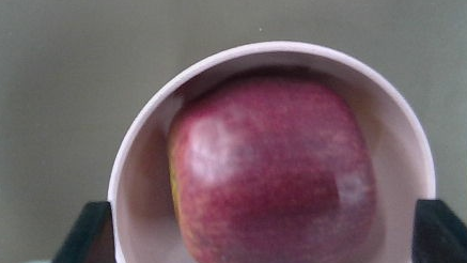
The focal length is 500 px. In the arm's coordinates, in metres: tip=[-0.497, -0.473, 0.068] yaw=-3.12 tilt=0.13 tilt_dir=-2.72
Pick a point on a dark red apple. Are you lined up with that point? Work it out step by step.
Dark red apple: pixel (273, 173)
Going straight down, the gripper lands at: (260, 215)
Error right in the image ≈ 0.004 m
Error up in the image ≈ 0.013 m
Image right, in the arm's axes = (cos(yaw), sin(yaw)) = (cos(-3.12), sin(-3.12)) = (-1.000, -0.022)
Image up, in the arm's axes = (-sin(yaw), cos(yaw)) = (0.022, -1.000)
Move = error right × image right + error up × image up = 0.004 × (-1.000, -0.022) + 0.013 × (0.022, -1.000) = (-0.004, -0.013) m
Goal = tip + move = (-0.497, -0.473) + (-0.004, -0.013) = (-0.501, -0.486) m
Length of the move = √((-0.004)² + (-0.013)²) = 0.014 m
Lined up (within 0.02 m)? 0.014 < 0.02, so yes
